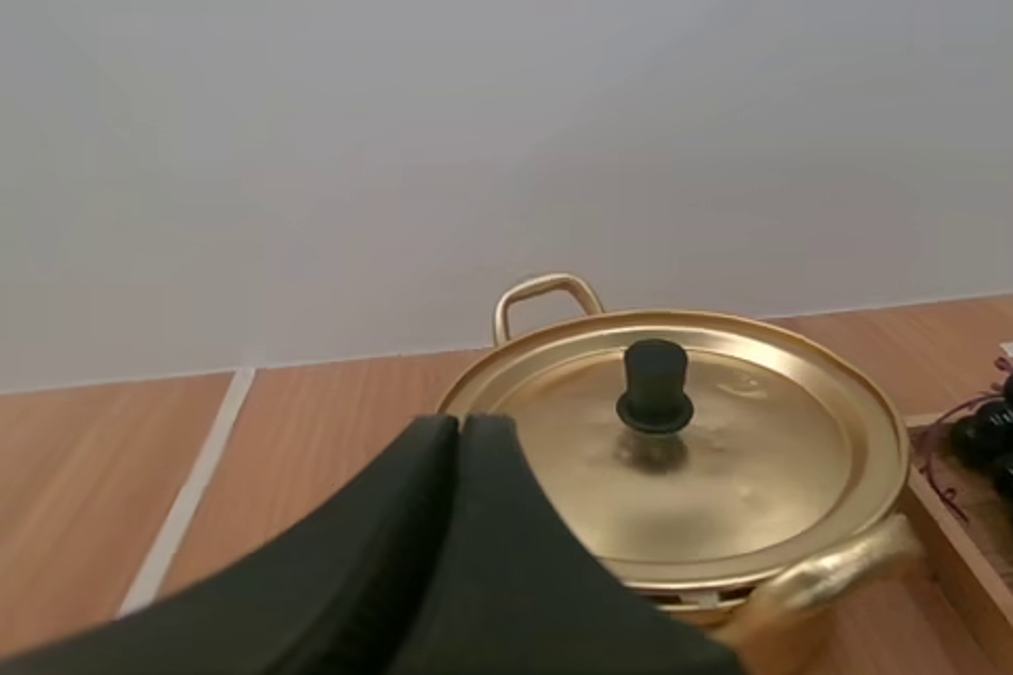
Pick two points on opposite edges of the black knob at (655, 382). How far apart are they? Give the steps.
Actual size ≈ 3.3 cm
Opposite edges: (655, 339), (655, 432)
Apparent size = 432 − 339 = 93 px
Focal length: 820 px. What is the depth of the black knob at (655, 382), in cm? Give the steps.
Depth = focal length × actual size ÷ apparent size = 820 × 3.3 ÷ 93 = 29.1 cm
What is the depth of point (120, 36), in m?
0.43
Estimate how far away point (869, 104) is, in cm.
47.3
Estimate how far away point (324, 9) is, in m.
0.43
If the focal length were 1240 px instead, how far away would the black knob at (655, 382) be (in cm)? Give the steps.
Depth = focal length × actual size ÷ apparent size = 1240 × 3.3 ÷ 93 = 44.0 cm
